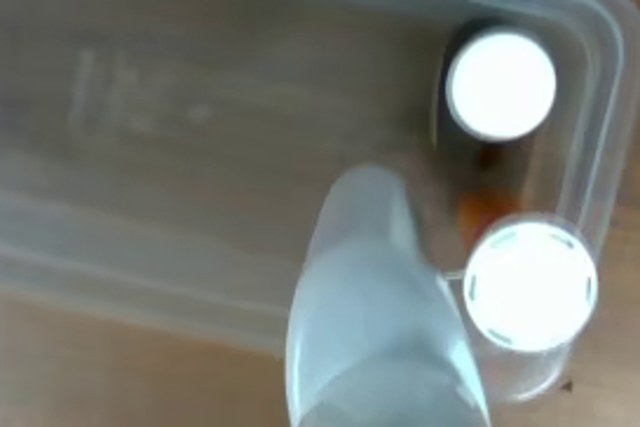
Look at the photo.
Prompt: For a 6 cm opening, is the white cap at (500, 73) narrow enough?
Response: Yes

